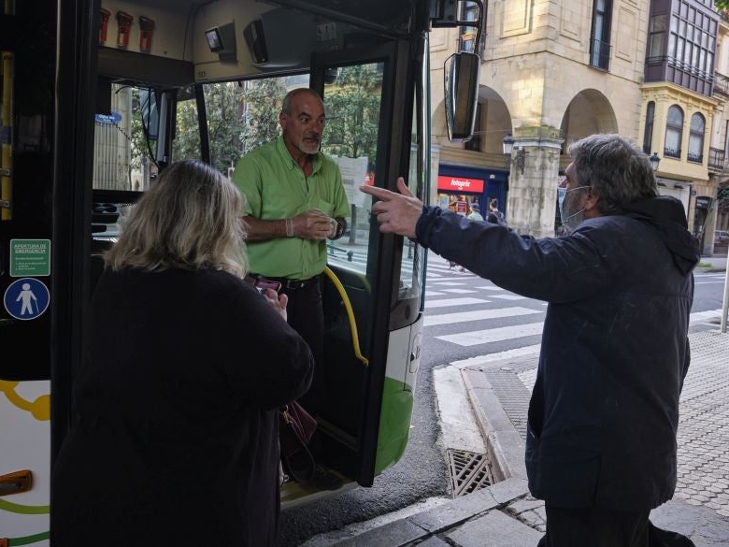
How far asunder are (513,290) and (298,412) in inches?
65.8

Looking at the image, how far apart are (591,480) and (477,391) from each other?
438cm

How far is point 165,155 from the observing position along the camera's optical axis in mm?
4742

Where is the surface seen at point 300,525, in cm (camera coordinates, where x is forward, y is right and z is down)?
(370, -35, 140)

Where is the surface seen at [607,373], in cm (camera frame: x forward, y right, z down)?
(213, 78, 32)

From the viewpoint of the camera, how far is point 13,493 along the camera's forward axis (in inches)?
87.3

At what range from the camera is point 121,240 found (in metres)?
1.82

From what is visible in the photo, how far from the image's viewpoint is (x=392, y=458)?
3.63m

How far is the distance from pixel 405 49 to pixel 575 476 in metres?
2.07

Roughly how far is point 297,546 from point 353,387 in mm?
872

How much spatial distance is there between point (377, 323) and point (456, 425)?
268 centimetres

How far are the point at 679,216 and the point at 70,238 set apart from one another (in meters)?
2.03

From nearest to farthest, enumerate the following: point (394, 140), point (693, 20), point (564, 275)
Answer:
point (564, 275) → point (394, 140) → point (693, 20)

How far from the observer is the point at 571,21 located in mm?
24453

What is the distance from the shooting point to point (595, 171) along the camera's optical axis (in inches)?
90.8

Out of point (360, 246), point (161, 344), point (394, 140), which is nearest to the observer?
point (161, 344)

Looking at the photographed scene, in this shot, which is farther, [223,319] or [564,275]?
[564,275]

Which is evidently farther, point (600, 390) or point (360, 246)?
point (360, 246)

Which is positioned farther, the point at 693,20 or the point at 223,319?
the point at 693,20

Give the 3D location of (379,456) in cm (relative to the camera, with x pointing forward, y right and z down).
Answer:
(351, 8, 96)

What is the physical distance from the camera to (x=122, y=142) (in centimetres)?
400

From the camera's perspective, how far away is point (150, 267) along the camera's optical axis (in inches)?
67.9

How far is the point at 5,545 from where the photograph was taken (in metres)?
2.22
